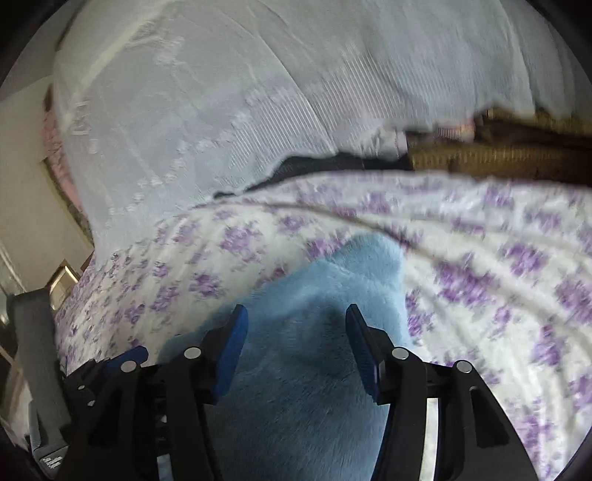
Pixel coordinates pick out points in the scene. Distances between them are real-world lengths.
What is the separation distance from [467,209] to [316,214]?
0.207 meters

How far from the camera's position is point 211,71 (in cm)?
34.7

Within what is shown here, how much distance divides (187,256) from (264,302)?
286mm

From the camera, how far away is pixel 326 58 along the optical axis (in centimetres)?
29.8

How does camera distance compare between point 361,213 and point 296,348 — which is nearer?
point 296,348

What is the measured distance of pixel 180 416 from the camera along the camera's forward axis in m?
0.044

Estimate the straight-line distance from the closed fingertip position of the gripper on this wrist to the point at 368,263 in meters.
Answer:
0.060

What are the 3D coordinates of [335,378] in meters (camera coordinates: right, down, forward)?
(0.020, 0.069, 0.110)

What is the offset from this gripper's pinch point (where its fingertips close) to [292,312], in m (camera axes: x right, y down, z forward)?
(-0.004, 0.000, 0.006)

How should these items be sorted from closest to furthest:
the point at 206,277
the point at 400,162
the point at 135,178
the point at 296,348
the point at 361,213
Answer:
the point at 296,348
the point at 361,213
the point at 206,277
the point at 400,162
the point at 135,178

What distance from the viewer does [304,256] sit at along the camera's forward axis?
0.283 m

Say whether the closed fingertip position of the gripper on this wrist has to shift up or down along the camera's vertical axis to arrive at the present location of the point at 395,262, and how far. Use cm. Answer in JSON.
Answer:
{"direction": "up", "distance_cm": 2.9}

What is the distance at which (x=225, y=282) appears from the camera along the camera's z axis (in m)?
0.299

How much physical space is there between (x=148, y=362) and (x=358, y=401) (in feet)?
0.857

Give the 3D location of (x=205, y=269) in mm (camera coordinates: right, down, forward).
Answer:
(-137, 27, 318)

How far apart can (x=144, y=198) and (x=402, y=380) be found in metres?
0.779

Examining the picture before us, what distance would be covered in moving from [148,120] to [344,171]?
1.717 feet

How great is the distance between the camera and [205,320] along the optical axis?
253 millimetres

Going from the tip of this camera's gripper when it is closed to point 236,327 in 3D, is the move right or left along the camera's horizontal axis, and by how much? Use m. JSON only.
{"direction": "left", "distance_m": 0.029}

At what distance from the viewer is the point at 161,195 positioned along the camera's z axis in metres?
0.585

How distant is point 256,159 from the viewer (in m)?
0.485

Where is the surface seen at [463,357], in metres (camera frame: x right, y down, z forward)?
(0.132, 0.085, 0.132)

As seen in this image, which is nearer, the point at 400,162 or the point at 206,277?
the point at 206,277

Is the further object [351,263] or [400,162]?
[400,162]

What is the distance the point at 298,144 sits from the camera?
44.3 centimetres

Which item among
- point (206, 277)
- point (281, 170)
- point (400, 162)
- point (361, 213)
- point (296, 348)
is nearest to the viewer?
point (296, 348)

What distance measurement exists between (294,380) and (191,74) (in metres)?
0.574
